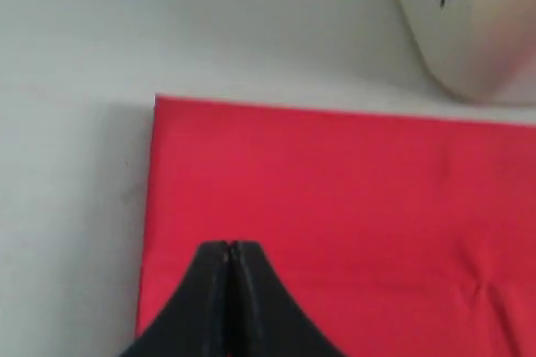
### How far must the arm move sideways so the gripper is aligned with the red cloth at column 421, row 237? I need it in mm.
Right 124 mm.

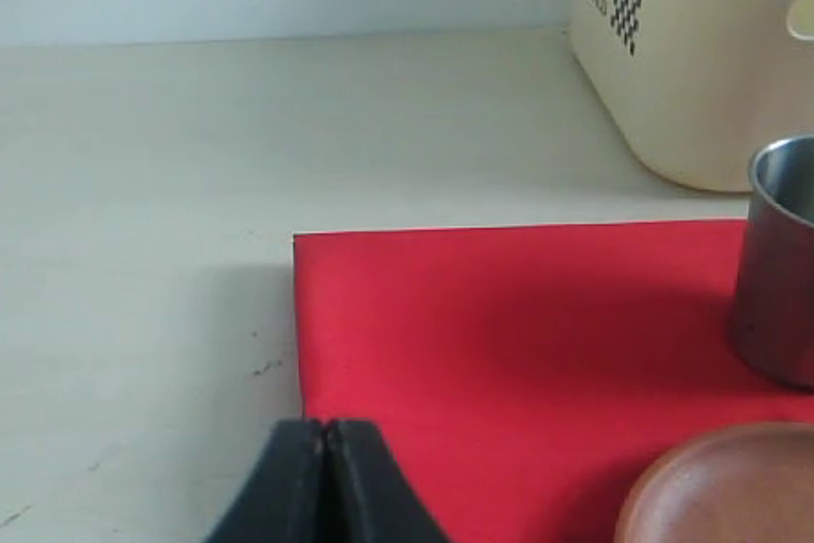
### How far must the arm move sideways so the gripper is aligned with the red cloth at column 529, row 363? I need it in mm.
Right 83 mm.

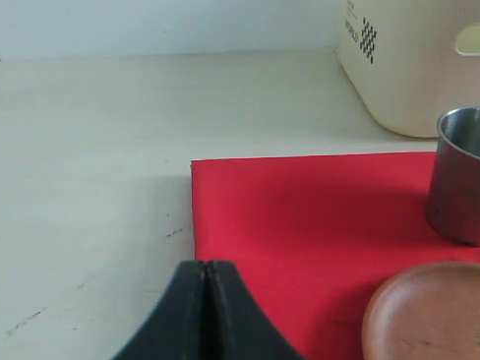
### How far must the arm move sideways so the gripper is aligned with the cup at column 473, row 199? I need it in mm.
Right 177 mm.

